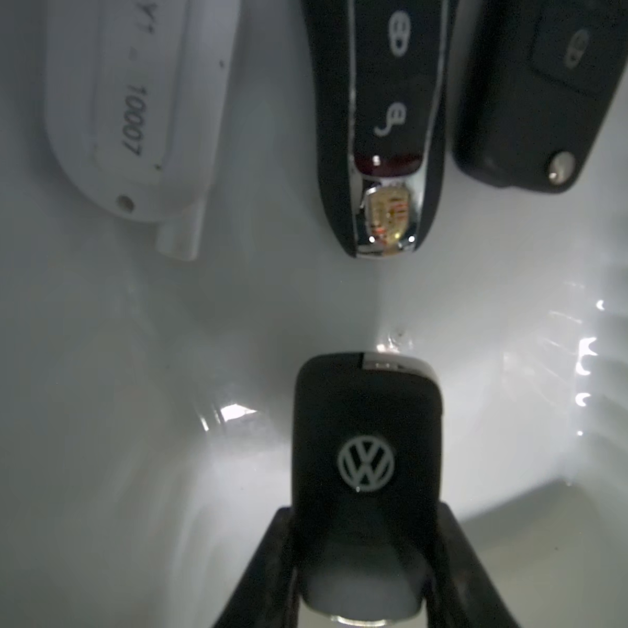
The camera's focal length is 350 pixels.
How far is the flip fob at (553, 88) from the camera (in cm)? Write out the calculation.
Physical size ~ 3.5 cm
Edges: (461, 64), (611, 103)
Size in the image = sqrt((611 - 461)**2 + (103 - 64)**2) = 155 px
Distance = focal length * physical size / size in the image = 350 * 3.5 / 155 = 7.9 cm
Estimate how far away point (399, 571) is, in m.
0.07
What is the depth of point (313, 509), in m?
0.07
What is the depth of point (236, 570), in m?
0.14
